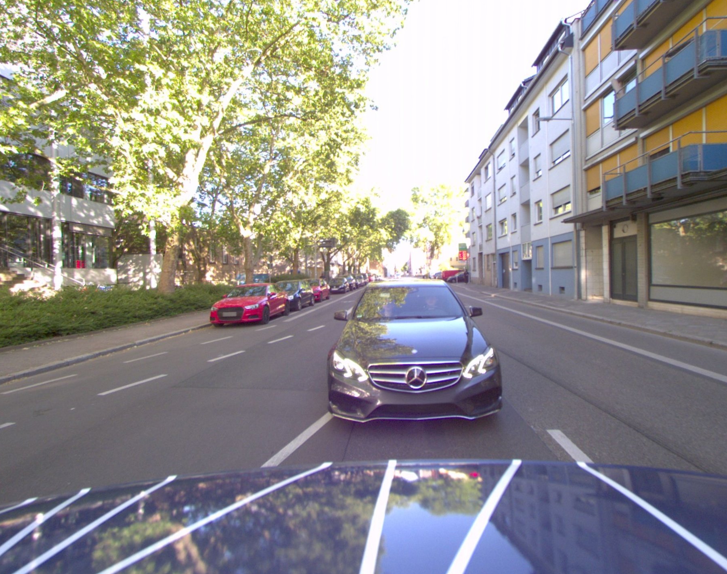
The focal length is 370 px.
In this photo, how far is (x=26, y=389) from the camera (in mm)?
6882

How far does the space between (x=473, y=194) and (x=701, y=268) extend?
1246 inches

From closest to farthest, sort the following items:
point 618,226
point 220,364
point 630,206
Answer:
point 220,364 < point 630,206 < point 618,226

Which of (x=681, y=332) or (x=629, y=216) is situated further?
(x=629, y=216)

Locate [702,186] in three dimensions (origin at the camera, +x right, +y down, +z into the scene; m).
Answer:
(8.39, -2.47, 8.30)

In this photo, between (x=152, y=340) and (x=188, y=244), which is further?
(x=188, y=244)

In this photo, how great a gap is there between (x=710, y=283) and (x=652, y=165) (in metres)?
5.54

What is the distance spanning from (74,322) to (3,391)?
494cm

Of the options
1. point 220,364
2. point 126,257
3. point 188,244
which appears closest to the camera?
point 220,364

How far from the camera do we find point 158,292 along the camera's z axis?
15569mm

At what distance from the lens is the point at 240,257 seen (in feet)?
189

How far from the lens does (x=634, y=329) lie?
30.9ft

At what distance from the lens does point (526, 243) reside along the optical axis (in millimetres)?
23972

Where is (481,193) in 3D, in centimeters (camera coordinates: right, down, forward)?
(1256, -982, 3737)

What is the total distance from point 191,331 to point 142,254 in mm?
31308

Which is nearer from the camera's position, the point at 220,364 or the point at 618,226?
the point at 220,364

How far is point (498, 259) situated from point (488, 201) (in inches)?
260

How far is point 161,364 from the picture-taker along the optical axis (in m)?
8.08

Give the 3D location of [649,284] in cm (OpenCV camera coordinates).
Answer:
(1005, -8, 1204)

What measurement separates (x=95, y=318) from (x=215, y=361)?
599cm

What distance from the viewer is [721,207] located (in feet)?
29.6

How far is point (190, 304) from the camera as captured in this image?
1600cm

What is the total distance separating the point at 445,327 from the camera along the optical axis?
5.55 m
